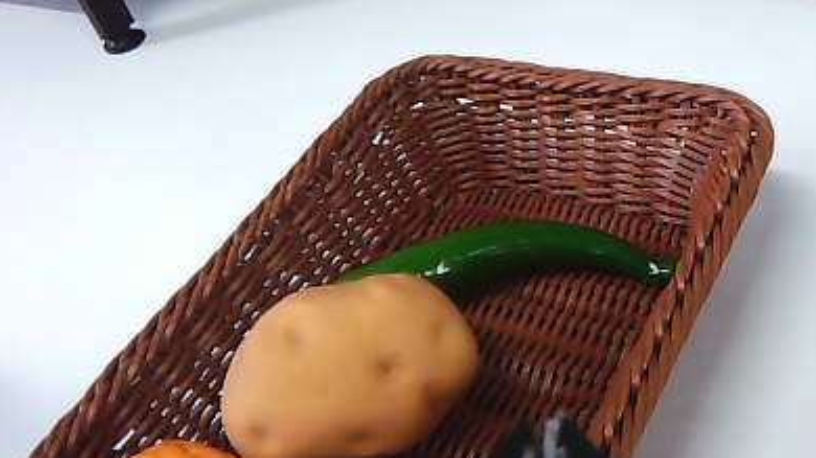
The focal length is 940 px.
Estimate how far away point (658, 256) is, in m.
0.400
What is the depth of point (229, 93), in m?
0.589
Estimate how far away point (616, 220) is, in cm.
42.8
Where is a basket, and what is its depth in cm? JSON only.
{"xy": [452, 141], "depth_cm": 45.4}
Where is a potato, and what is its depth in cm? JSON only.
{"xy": [354, 369], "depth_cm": 31.2}
